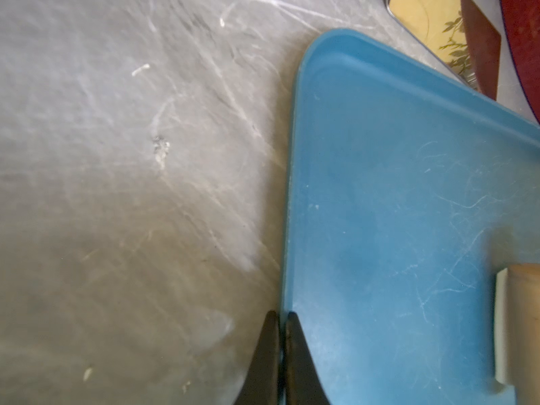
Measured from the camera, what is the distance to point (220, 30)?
96 mm

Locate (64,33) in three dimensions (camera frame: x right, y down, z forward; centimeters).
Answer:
(-6.8, -5.3, 7.6)

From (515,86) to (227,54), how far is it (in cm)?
27.5

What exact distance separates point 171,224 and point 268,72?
7.6cm

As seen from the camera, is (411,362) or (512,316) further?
(512,316)

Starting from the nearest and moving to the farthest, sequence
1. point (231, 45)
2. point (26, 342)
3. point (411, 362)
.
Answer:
point (26, 342) → point (231, 45) → point (411, 362)

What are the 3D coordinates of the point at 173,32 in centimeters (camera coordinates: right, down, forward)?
(-3.8, -6.3, 8.9)

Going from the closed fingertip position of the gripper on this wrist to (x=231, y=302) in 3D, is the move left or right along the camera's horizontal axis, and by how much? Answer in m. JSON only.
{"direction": "left", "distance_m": 0.019}

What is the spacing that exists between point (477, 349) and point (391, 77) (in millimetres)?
173

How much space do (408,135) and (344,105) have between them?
50 millimetres

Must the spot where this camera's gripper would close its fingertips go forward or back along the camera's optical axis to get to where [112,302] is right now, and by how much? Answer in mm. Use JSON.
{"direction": "back", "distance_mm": 17}

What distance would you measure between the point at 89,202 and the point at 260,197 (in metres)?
0.060

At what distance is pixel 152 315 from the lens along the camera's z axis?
0.083 meters

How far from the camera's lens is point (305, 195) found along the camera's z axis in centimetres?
10.7

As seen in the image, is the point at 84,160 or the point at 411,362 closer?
the point at 84,160

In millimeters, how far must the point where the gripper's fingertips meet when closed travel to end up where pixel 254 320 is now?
10

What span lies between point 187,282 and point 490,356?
0.202 meters

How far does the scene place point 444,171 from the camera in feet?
0.478

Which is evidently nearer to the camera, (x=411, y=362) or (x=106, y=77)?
(x=106, y=77)

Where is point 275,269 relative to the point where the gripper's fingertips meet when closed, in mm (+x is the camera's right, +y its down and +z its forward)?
(-1, -20, 5)

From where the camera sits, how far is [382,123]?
0.423 ft

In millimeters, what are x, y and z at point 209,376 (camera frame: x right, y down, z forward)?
(-23, 63, 90)

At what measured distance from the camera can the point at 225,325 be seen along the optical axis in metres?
0.093

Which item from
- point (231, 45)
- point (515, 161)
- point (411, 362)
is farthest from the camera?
point (515, 161)

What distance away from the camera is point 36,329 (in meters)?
0.072

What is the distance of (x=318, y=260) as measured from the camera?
0.354ft

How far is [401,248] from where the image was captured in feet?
0.418
